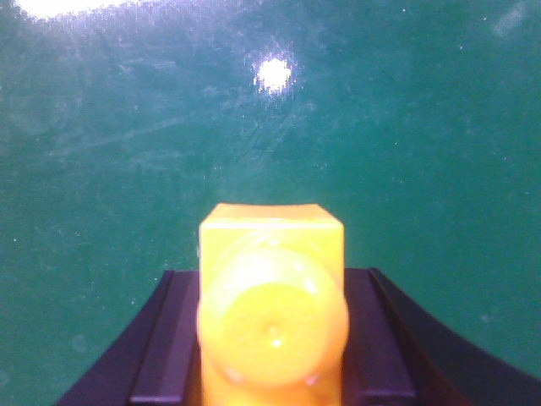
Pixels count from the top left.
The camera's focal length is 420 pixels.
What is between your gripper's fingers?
A glossy yellow-orange block-like object with a rounded front
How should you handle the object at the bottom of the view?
Keep a steady, moderate grip on its sides, as its shiny surface could be slippery.
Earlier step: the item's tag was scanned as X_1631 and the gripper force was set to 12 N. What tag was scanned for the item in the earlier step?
The tag scanned for the item was X_1631.
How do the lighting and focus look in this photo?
There are bright glare spots on the shiny surface, and the nearest object is blurry and overexposed.
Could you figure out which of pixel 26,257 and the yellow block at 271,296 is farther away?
Pixel 26,257.
